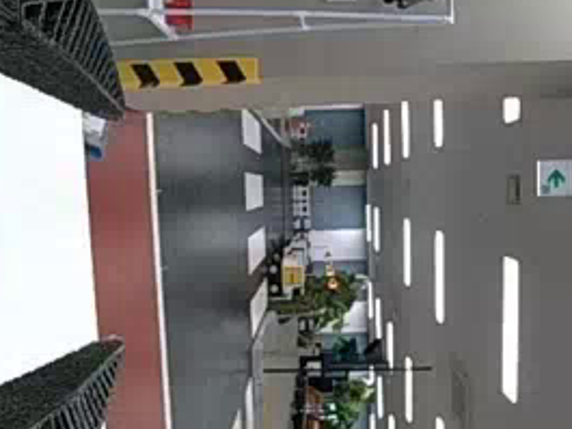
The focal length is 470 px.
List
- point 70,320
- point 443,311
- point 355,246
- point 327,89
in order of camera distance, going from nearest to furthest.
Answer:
point 70,320 < point 327,89 < point 443,311 < point 355,246

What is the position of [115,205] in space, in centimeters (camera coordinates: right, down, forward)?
(-89.2, -4.4, 249.6)

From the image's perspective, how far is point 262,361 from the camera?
688.6 cm

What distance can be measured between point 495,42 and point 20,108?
1.98m

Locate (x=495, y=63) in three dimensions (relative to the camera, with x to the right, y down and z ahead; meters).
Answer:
(0.886, -0.639, 1.947)

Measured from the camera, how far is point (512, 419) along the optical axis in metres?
4.03

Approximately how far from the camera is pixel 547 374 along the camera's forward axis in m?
3.35

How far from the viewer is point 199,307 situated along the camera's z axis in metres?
4.06

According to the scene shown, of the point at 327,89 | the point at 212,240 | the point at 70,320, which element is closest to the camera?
the point at 70,320

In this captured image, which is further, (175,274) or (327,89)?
(175,274)

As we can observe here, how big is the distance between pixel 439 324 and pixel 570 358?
11.807 feet

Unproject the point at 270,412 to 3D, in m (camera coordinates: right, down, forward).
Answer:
(-0.255, 3.455, 8.027)

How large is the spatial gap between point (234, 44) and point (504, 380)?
147.65 inches

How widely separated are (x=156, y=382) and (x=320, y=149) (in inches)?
362.69

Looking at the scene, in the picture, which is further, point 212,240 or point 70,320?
point 212,240

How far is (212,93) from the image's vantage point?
236.8 cm

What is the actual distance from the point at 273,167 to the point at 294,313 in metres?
3.30

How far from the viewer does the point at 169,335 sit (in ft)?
10.71

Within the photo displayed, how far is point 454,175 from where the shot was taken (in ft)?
18.78

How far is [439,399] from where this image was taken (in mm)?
6627

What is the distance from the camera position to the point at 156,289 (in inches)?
120.05

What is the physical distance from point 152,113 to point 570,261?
9.630 ft

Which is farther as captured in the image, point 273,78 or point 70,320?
point 273,78
